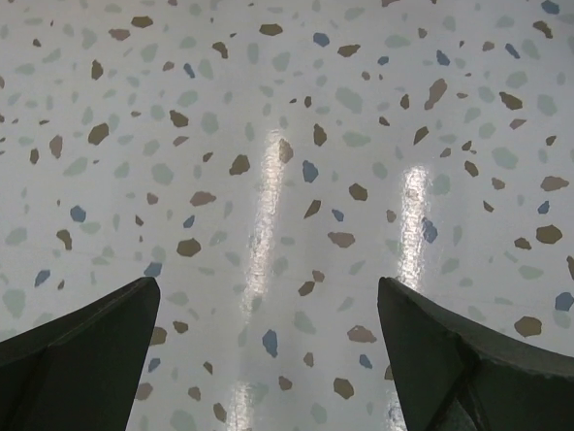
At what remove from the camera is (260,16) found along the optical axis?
339 mm

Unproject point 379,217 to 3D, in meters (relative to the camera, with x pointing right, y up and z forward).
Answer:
(0.072, -0.002, 0.293)

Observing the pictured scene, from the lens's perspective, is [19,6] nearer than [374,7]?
No

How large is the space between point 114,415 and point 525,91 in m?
0.35

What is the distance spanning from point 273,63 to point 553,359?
307mm

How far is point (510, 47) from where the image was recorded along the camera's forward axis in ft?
1.04

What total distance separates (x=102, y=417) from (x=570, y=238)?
0.32 metres

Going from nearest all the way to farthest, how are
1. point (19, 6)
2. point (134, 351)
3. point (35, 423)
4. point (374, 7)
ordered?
point (35, 423) → point (134, 351) → point (374, 7) → point (19, 6)

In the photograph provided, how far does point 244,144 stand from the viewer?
1.028 ft

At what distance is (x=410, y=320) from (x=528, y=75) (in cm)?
29.7

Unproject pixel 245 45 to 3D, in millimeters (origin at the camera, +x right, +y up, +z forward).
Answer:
(-36, 149, 334)

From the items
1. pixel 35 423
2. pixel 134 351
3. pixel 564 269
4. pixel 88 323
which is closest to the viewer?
pixel 35 423

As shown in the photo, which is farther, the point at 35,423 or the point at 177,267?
the point at 177,267

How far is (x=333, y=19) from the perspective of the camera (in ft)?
1.10

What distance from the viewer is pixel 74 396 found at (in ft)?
0.29

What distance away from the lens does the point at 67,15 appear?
13.89 inches

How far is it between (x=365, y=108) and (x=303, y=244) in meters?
0.12

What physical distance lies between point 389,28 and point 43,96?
311 millimetres

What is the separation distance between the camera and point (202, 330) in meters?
0.28

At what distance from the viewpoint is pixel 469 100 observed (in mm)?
309

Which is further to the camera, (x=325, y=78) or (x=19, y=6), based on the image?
(x=19, y=6)

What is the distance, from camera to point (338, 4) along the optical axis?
33.7 centimetres

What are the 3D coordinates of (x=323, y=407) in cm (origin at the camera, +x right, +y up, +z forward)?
(2.6, -13.7, 26.5)
